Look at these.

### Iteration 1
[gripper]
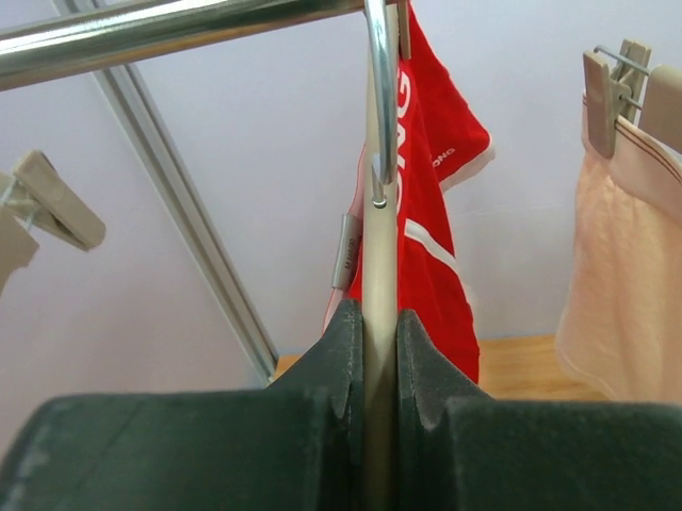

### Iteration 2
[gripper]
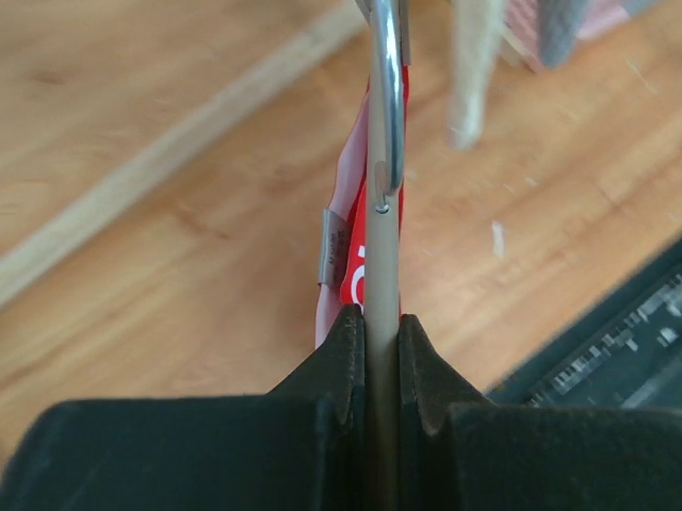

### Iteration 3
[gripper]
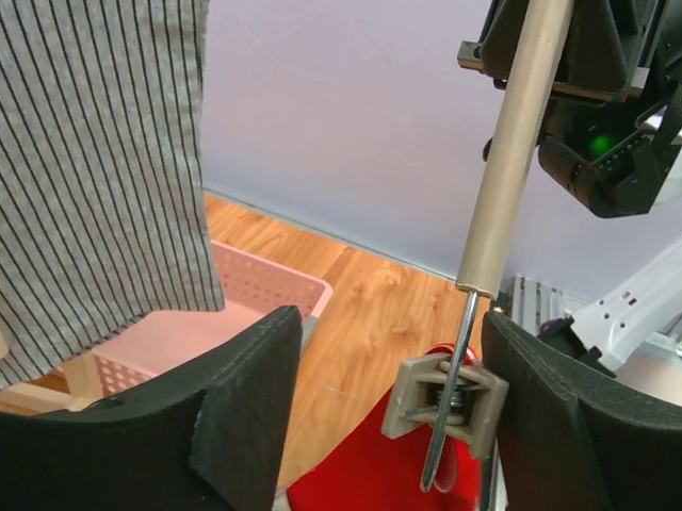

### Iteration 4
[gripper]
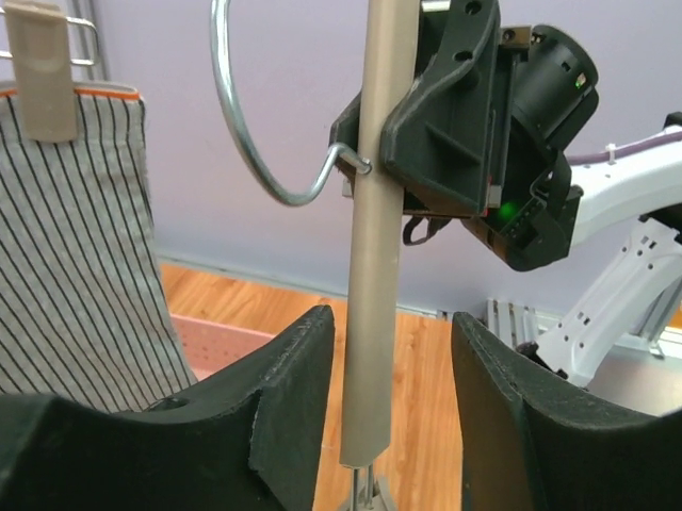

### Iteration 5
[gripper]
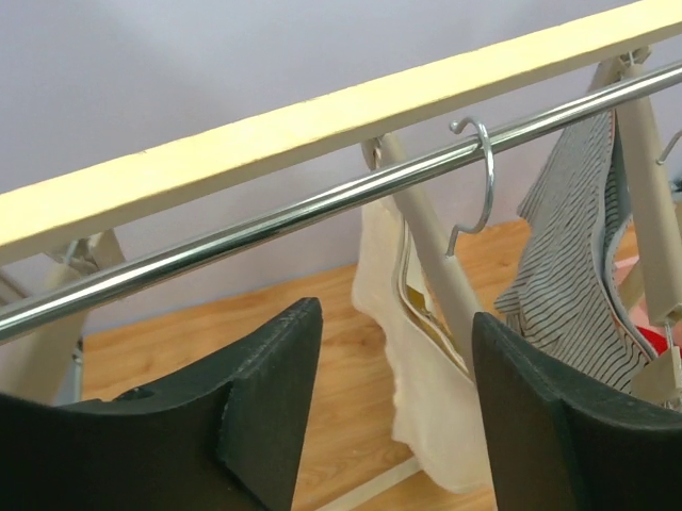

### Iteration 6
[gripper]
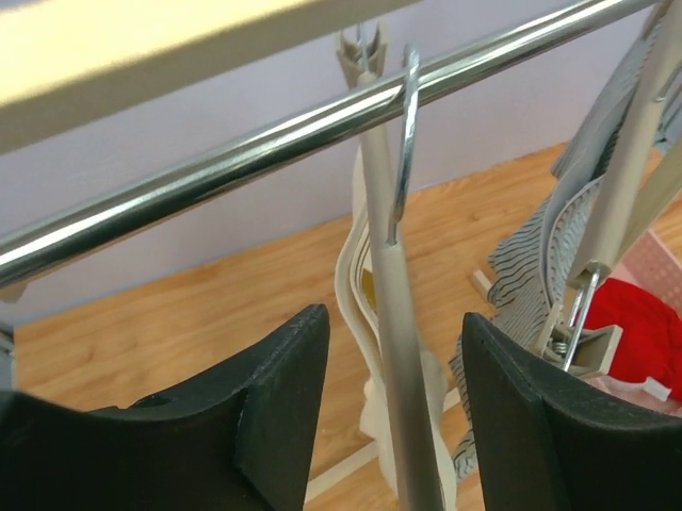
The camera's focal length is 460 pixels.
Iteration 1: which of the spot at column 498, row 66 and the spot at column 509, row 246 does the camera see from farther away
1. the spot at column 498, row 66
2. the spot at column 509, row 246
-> 2
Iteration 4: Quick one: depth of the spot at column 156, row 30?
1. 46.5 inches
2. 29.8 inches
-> 2
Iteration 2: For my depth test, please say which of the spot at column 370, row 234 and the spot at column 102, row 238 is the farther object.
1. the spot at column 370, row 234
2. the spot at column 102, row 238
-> 2
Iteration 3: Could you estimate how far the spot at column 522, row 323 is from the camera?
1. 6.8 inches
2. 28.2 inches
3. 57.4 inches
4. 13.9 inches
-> 2
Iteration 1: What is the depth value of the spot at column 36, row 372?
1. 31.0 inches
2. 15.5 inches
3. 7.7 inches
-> 2
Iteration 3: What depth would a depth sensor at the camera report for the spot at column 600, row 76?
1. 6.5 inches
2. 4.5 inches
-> 1
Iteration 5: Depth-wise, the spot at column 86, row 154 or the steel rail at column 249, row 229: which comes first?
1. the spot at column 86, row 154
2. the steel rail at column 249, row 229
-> 2
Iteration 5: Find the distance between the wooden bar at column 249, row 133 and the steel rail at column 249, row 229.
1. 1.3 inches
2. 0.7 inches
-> 1
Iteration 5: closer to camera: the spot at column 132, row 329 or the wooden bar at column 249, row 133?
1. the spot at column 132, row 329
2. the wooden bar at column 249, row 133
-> 2
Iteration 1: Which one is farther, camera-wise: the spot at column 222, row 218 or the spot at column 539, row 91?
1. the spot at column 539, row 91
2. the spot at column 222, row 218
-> 2
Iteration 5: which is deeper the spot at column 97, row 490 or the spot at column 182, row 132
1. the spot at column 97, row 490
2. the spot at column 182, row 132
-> 2
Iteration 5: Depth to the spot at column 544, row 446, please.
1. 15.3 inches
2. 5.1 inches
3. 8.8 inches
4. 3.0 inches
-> 4
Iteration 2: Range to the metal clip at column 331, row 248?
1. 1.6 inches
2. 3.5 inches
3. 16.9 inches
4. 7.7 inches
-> 4
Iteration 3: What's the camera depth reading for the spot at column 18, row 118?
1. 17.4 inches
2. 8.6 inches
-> 2
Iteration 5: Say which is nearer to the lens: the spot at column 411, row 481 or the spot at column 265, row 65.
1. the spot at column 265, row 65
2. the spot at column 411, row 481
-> 1
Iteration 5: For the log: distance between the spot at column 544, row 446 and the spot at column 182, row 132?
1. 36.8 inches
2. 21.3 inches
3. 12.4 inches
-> 2
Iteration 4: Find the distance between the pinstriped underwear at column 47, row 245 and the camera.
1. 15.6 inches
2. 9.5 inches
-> 2
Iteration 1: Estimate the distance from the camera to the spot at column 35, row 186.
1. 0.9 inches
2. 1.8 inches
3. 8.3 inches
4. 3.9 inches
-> 3
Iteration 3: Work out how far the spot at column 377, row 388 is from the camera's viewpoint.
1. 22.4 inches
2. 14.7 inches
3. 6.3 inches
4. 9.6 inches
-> 1
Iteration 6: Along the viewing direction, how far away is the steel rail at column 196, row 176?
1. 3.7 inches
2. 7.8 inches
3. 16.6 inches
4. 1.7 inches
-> 1
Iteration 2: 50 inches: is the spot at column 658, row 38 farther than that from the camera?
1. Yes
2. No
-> 2
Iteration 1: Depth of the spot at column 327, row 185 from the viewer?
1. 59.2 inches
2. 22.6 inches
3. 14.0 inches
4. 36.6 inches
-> 2
